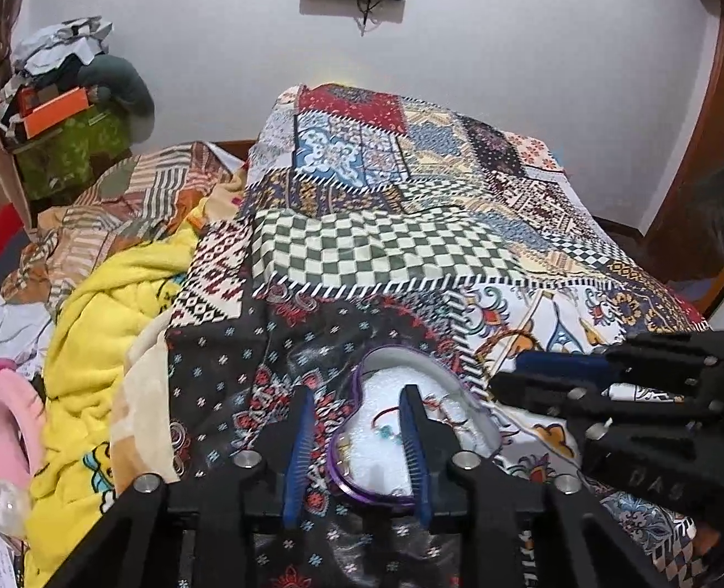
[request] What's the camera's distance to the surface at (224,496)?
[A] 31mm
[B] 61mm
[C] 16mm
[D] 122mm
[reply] B
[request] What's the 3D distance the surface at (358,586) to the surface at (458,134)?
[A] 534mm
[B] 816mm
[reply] B
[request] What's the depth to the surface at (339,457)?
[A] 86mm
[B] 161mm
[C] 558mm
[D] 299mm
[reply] B
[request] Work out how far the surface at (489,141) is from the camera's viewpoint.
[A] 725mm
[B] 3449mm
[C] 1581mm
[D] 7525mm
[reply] A
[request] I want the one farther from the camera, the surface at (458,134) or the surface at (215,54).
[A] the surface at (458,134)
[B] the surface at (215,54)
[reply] B
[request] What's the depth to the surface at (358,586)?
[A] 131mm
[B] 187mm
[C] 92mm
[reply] A
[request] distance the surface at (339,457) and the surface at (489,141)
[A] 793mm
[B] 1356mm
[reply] A
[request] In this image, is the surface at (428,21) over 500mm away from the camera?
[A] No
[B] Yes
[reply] B
